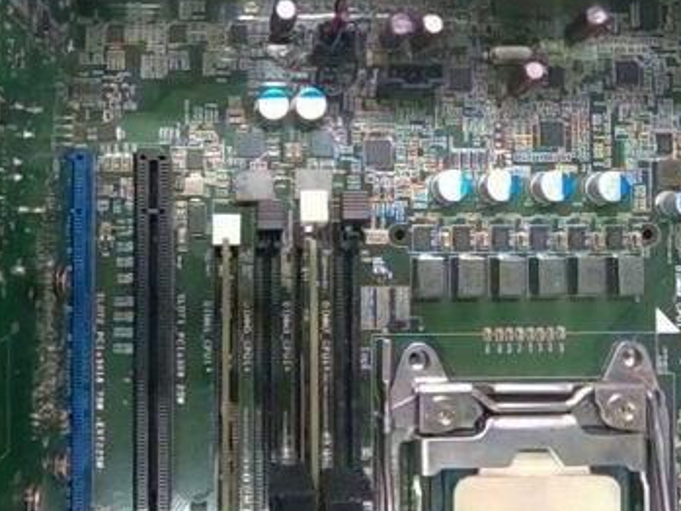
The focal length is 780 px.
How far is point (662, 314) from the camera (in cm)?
20.2
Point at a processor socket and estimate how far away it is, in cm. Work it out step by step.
Pixel: (533, 508)
Opposite edges: (385, 474), (674, 474)
Apparent size = 674 - 385 = 289 px
Actual size ≈ 7.6 cm
Depth = focal length * actual size / apparent size = 780 * 7.6 / 289 = 20.5 cm
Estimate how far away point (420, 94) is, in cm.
20.2
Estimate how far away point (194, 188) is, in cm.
19.9
